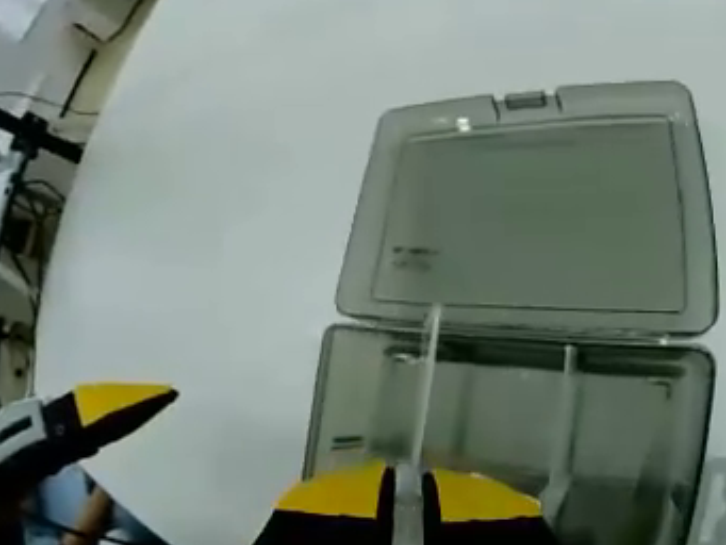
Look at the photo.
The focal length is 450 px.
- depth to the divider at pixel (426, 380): 21.0 centimetres
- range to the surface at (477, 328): 17.3 centimetres
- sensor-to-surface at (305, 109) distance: 32.6 centimetres
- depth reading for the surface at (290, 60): 36.0 centimetres
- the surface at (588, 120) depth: 18.3 centimetres
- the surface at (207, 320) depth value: 32.2 centimetres
